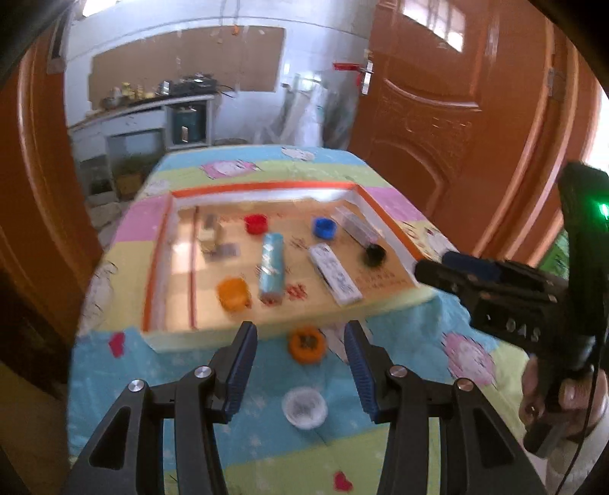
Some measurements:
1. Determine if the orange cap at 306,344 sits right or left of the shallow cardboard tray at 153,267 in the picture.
right
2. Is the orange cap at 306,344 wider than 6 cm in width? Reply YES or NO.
NO
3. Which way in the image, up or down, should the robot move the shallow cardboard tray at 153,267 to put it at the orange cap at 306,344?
down
